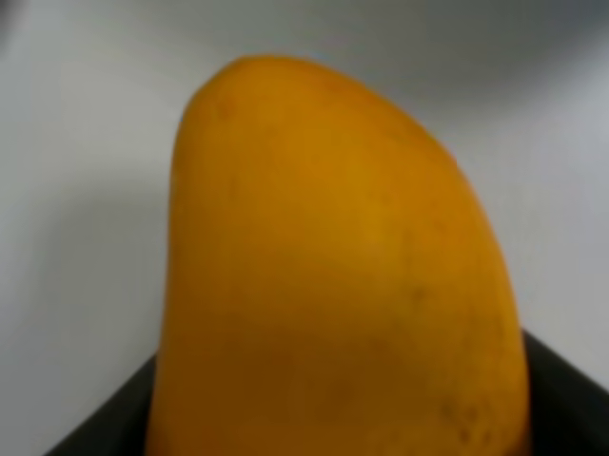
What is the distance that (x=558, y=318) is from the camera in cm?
12.7

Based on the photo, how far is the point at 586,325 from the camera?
127 millimetres

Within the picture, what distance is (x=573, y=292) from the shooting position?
0.127 m

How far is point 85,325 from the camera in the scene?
12.9 centimetres

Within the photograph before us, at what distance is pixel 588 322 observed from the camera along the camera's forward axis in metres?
0.127

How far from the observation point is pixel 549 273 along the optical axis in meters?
0.127

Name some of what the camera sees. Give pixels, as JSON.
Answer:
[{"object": "mango", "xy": [333, 286]}]

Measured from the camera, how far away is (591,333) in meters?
0.127

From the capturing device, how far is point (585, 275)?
12.8 cm
